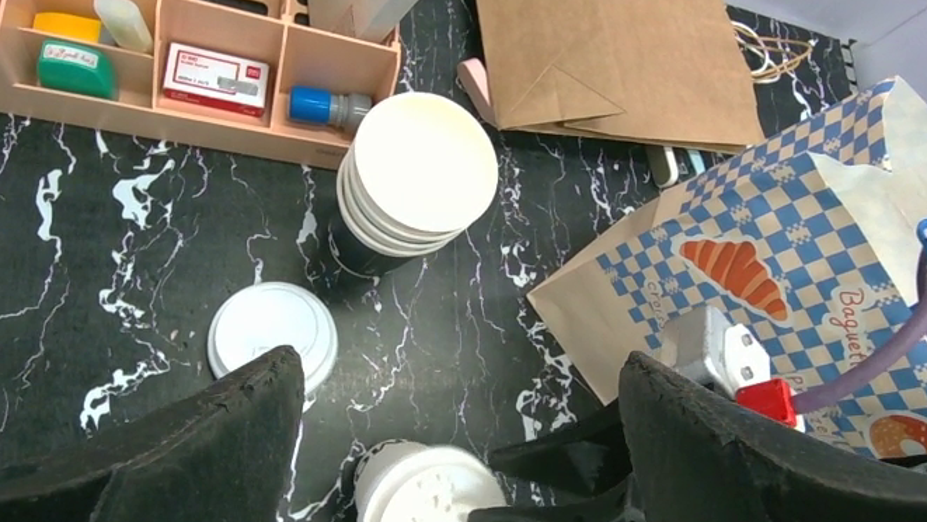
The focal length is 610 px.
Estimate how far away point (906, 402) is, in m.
0.334
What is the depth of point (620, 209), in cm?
61.4
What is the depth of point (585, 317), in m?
0.500
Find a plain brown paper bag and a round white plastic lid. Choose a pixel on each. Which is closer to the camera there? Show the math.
Plain brown paper bag: pixel (613, 59), depth ≈ 55.5 cm
Round white plastic lid: pixel (271, 316), depth ≈ 42.8 cm
Comparison: 42.8 < 55.5
Closer to the camera: round white plastic lid
